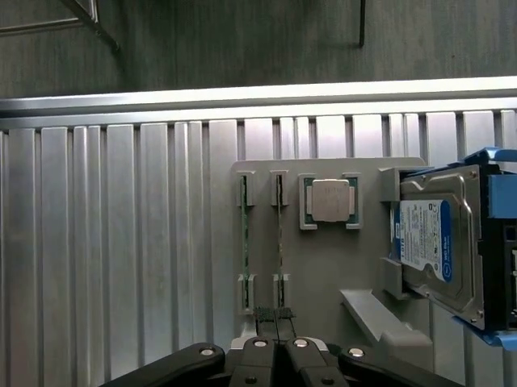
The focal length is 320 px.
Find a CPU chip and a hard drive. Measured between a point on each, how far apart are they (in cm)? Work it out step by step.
CPU chip: pixel (330, 201), depth ≈ 32.7 cm
Hard drive: pixel (432, 242), depth ≈ 24.4 cm
Gap in the image plane ≈ 6.7 cm
Depth gap = 32.7 - 24.4 = 8.3 cm
Straight-line distance = √(gap in the image plane² + depth gap²) = √(6.7² + 8.3²) = 10.7 cm
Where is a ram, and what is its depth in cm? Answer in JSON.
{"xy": [279, 238], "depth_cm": 33.7}
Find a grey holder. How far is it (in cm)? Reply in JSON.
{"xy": [324, 266], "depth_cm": 34.0}
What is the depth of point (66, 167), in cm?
36.6
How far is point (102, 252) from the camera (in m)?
0.36
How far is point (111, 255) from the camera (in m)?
0.36
